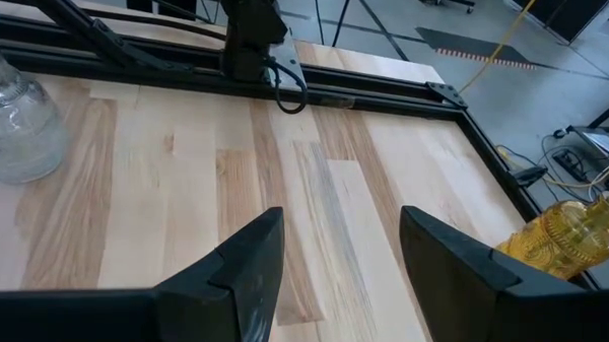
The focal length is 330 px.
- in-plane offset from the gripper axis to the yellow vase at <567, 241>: Right by 23.9 centimeters, down by 12.3 centimeters.
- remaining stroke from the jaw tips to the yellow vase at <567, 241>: 17.4 centimeters.
